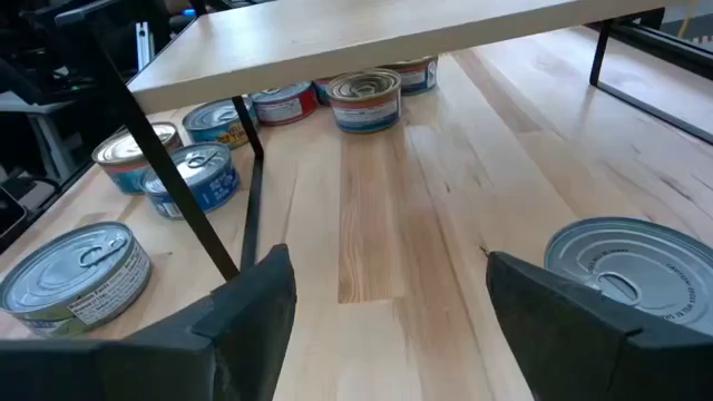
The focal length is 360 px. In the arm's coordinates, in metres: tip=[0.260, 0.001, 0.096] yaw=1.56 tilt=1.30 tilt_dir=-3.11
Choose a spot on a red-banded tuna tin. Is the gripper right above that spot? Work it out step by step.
Red-banded tuna tin: at (364, 95)
Spot straight below the gripper: below the image
Error right in the image ≈ -0.018 m
Error up in the image ≈ 0.331 m
Image right, in the arm's axes = (cos(yaw), sin(yaw)) = (cos(1.56), sin(1.56)) = (0.011, 1.000)
Image up, in the arm's axes = (-sin(yaw), cos(yaw)) = (-1.000, 0.011)
Move = error right × image right + error up × image up = -0.018 × (0.011, 1.000) + 0.331 × (-1.000, 0.011) = (-0.331, -0.014) m
Target = tip + move = (0.260, 0.001) + (-0.331, -0.014) = (-0.071, -0.013) m
Distance to move = √((-0.331)² + (-0.014)²) = 0.331 m
Lined up (within 0.02 m)? 0.331 ≥ 0.02, so no
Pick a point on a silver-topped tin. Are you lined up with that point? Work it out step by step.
Silver-topped tin: at (622, 255)
Spot straight below the gripper: below the image
Error right in the image ≈ 0.142 m
Error up in the image ≈ 0.089 m
Image right, in the arm's axes = (cos(yaw), sin(yaw)) = (cos(1.56), sin(1.56)) = (0.011, 1.000)
Image up, in the arm's axes = (-sin(yaw), cos(yaw)) = (-1.000, 0.011)
Move = error right × image right + error up × image up = 0.142 × (0.011, 1.000) + 0.089 × (-1.000, 0.011) = (-0.087, 0.143) m
Target = tip + move = (0.260, 0.001) + (-0.087, 0.143) = (0.173, 0.144) m
Distance to move = √((-0.087)² + 0.143²) = 0.167 m
Lined up (within 0.02 m)? 0.167 ≥ 0.02, so no
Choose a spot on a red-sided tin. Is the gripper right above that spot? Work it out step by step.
Red-sided tin: at (285, 105)
Spot straight below the gripper: below the image
Error right in the image ≈ -0.125 m
Error up in the image ≈ 0.379 m
Image right, in the arm's axes = (cos(yaw), sin(yaw)) = (cos(1.56), sin(1.56)) = (0.011, 1.000)
Image up, in the arm's axes = (-sin(yaw), cos(yaw)) = (-1.000, 0.011)
Move = error right × image right + error up × image up = -0.125 × (0.011, 1.000) + 0.379 × (-1.000, 0.011) = (-0.380, -0.121) m
Target = tip + move = (0.260, 0.001) + (-0.380, -0.121) = (-0.120, -0.120) m
Distance to move = √((-0.380)² + (-0.121)²) = 0.399 m
Lined up (within 0.02 m)? 0.399 ≥ 0.02, so no
